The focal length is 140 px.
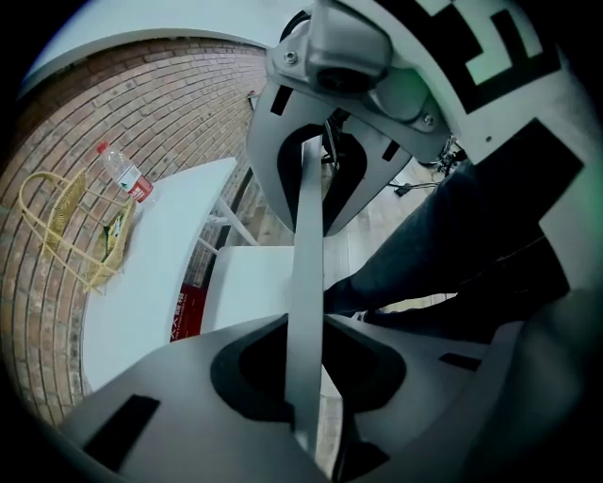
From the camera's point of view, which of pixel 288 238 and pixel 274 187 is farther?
pixel 288 238

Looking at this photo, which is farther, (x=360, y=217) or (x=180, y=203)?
(x=360, y=217)

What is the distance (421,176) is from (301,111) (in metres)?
2.006

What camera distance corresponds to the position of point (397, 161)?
6.7cm

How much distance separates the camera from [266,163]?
0.260 feet

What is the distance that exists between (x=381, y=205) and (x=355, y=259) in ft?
1.939

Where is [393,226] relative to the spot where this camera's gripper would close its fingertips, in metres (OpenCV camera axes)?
(0.713, -0.198, 0.925)

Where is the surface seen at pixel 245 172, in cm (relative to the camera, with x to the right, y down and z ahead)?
(-62.2, -78.0, 137.3)

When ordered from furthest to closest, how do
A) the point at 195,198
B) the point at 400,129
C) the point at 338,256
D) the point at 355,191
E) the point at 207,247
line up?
the point at 338,256, the point at 207,247, the point at 195,198, the point at 355,191, the point at 400,129

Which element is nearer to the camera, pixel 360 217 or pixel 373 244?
pixel 373 244

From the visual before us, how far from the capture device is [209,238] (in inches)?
37.58

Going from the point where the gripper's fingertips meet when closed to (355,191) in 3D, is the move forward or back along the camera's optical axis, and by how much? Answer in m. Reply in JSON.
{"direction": "back", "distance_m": 0.023}

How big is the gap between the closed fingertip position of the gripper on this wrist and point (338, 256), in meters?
0.897

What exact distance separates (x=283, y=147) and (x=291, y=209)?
0.150 ft

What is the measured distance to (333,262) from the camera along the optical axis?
3.143 feet

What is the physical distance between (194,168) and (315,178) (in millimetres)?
434

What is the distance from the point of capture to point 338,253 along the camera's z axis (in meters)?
0.982

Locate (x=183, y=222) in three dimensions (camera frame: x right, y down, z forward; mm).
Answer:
(-240, -45, 234)

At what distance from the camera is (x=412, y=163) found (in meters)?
1.437

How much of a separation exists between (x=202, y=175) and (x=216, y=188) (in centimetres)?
9.9

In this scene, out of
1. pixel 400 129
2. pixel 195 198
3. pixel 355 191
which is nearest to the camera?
pixel 400 129

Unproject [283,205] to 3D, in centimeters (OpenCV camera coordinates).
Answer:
(-1.5, -3.0, 10.3)

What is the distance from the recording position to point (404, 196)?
1176 millimetres

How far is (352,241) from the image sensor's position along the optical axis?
39.74 inches

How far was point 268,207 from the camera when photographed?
4.136ft

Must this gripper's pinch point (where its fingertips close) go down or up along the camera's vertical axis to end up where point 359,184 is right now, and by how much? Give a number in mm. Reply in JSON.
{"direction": "up", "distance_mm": 92}

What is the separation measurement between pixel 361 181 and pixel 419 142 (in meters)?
0.040
